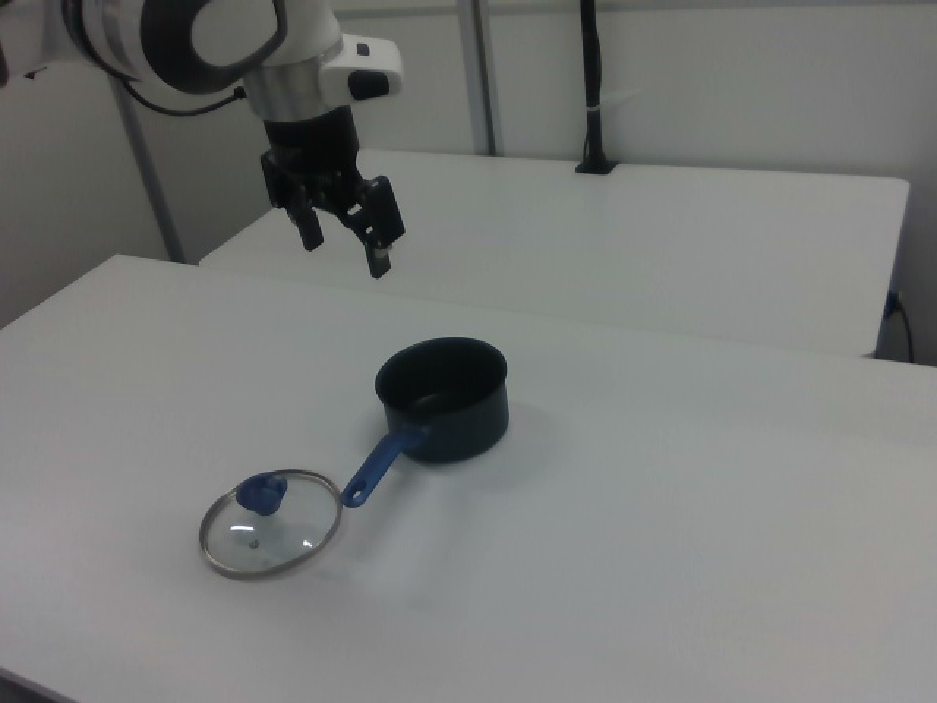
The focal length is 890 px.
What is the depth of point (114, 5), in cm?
60.1
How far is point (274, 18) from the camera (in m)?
0.64
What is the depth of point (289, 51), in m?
0.68
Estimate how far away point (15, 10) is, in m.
0.62
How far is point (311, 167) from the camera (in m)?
0.75
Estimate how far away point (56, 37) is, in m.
0.65
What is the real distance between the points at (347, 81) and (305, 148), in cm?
6.8
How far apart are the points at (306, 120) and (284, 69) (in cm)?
6.5
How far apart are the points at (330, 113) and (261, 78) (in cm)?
7.0
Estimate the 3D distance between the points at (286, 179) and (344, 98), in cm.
15.1
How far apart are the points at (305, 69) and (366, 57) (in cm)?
5.4
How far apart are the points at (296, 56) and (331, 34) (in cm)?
3.6
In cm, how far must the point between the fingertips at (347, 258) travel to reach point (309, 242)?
4.5
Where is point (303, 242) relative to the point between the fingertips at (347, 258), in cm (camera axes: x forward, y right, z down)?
1.0, -4.5, -1.7
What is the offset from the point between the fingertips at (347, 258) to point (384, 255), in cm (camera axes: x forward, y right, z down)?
-4.6, 4.0, 0.2
